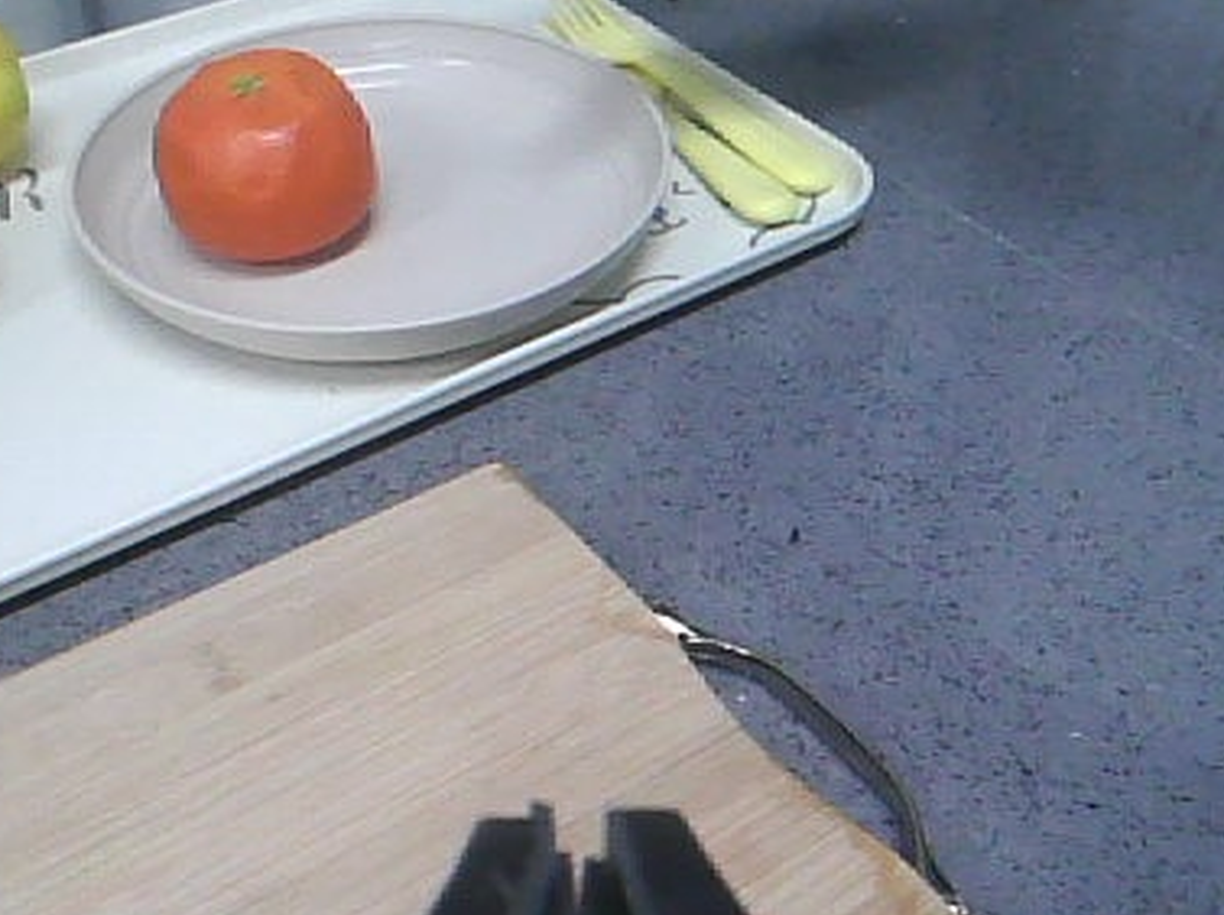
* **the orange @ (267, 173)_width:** 2.6 in
